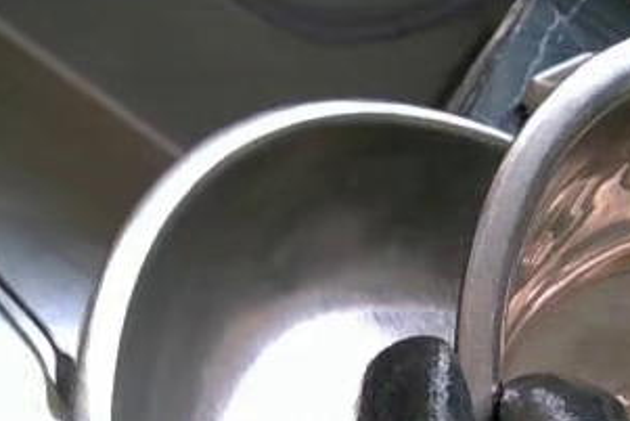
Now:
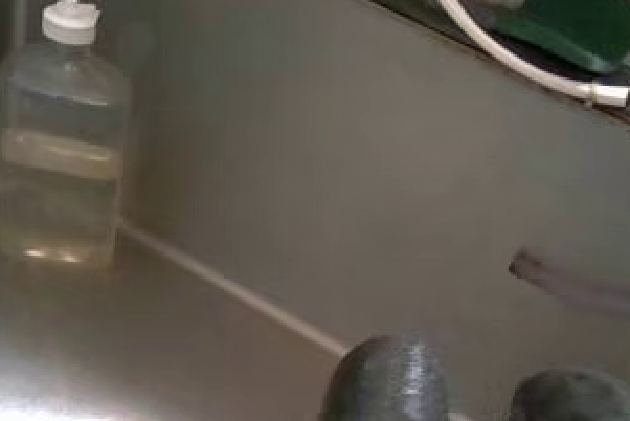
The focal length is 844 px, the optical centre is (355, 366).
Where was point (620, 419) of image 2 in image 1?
on the gripper
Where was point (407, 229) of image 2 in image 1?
out of view
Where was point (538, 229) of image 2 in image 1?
out of view
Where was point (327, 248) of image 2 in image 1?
out of view
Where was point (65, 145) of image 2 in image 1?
out of view
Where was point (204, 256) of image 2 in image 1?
out of view
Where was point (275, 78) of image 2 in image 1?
out of view
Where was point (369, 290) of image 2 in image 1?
out of view
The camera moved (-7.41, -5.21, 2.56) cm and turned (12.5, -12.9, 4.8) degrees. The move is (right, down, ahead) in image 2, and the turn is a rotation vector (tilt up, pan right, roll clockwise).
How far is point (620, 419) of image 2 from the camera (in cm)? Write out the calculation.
Same point in image 1: it moves with the camera, so can't triangulate
Depth ≈ 7.9 cm
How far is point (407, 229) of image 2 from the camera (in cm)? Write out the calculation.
Same point in image 1: out of view, so can't triangulate
Depth ≈ 52.3 cm
